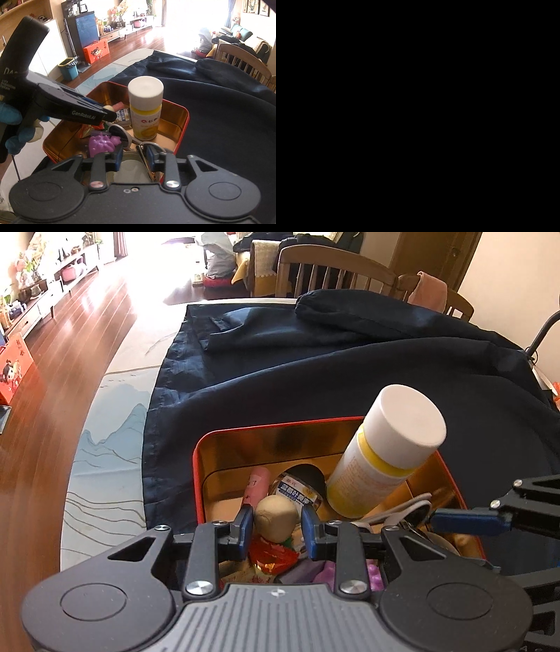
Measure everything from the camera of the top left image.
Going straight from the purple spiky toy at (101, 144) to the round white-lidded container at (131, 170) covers 5.6 cm.
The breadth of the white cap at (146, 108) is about 4.4 cm.
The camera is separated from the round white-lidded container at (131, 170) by 17.2 cm.
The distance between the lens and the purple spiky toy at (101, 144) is 17.6 cm.
